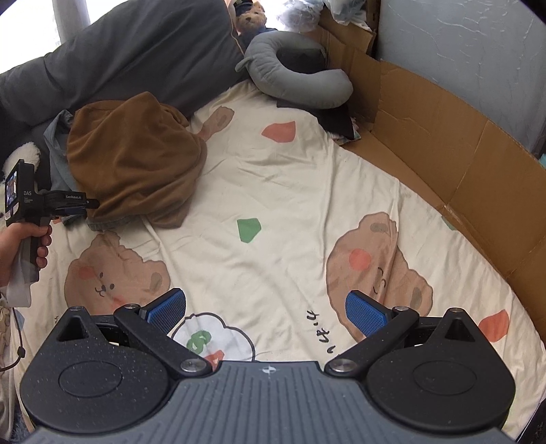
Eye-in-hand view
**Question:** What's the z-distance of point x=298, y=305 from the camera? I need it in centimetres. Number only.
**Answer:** 33.9

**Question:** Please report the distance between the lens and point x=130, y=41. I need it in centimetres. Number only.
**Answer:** 42.1

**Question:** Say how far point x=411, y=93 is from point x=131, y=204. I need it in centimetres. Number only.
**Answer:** 61.8

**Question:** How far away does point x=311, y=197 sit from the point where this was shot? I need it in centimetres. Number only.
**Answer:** 45.4

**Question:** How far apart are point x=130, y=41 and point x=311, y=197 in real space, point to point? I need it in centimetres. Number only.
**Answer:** 59.4

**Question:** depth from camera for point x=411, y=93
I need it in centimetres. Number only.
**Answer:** 44.5

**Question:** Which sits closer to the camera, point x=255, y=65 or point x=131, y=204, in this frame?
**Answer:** point x=131, y=204

